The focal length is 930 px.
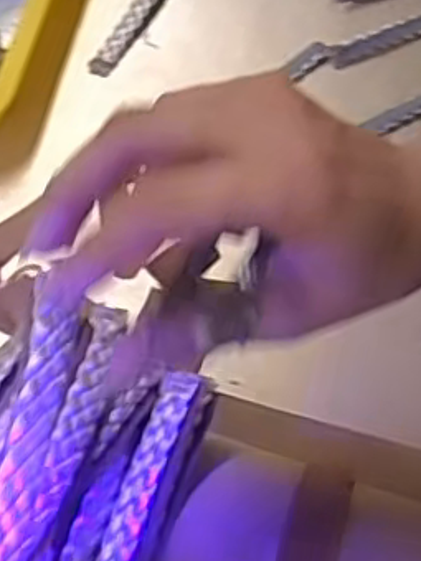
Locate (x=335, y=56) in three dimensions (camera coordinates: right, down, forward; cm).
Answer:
(7.5, -13.4, 54.4)

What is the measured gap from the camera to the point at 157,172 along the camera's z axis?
0.25 m

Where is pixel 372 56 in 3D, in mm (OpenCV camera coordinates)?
(97, -134, 545)

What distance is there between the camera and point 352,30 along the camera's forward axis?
54.7 cm

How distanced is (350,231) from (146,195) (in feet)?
0.19

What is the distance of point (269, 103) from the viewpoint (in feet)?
0.87

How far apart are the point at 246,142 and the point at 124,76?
308 mm

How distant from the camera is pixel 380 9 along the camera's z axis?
1.813ft

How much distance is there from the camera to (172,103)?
0.884 ft

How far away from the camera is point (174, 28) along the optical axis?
55.8 centimetres

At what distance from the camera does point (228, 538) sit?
0.35 m

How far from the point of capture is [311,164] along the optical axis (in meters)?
0.25

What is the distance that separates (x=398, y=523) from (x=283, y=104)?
0.592 ft

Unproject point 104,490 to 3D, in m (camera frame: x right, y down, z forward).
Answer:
(-0.037, 0.073, 0.341)

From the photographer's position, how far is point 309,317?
0.915 ft

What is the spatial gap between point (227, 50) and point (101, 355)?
0.886 feet

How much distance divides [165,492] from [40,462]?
4.7 centimetres

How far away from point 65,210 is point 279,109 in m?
0.07
